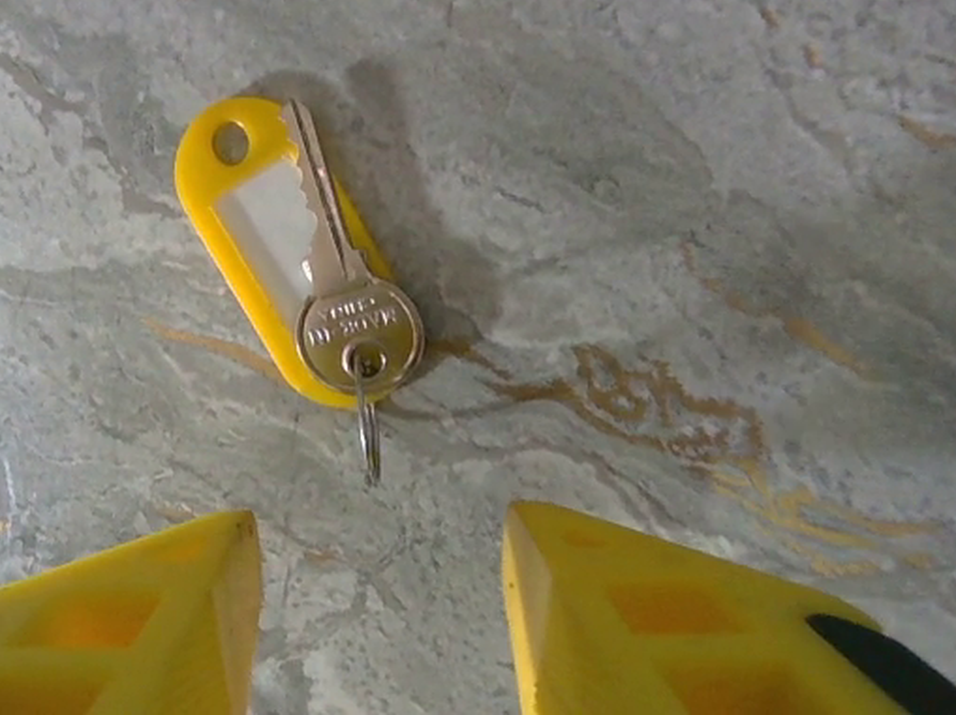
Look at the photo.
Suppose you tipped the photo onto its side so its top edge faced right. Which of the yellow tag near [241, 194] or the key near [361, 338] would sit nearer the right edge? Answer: The yellow tag.
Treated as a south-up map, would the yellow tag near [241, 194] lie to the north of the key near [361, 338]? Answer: No.
